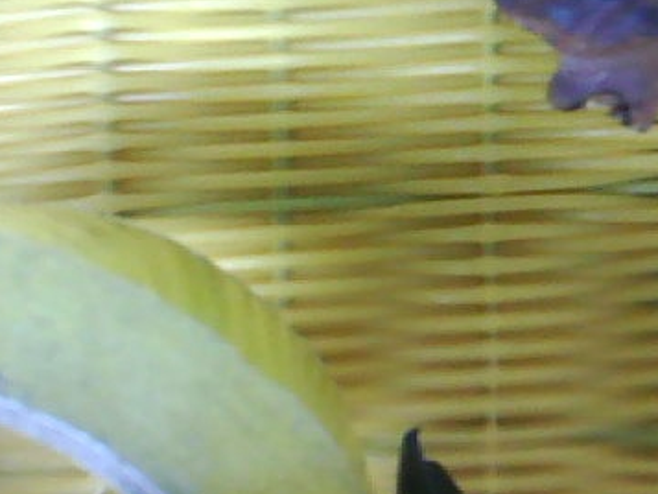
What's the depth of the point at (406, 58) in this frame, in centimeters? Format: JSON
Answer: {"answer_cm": 17.3}
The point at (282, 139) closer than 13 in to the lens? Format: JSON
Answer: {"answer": true}
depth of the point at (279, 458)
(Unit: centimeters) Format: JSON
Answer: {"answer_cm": 8.2}
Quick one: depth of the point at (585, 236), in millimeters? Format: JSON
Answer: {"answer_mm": 175}
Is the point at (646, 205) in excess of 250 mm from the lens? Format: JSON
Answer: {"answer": false}
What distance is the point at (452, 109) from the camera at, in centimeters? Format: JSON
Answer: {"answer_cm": 17.4}
